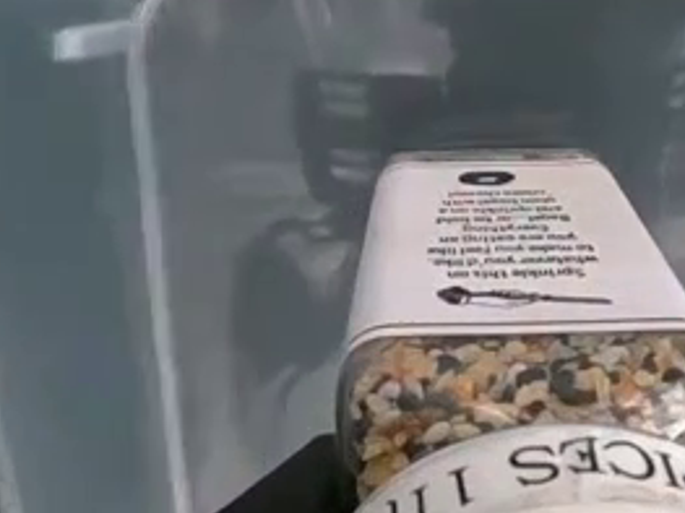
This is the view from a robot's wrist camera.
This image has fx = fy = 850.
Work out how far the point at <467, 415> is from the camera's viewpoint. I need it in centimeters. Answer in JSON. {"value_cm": 8.1}
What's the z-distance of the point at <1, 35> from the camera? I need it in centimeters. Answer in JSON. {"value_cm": 17.3}
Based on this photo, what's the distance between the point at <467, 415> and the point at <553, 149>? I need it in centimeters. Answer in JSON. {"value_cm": 7.8}
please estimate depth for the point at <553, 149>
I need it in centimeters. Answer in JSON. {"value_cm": 14.7}
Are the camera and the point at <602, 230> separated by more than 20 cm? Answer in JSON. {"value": false}
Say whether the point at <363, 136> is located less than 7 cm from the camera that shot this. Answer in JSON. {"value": false}
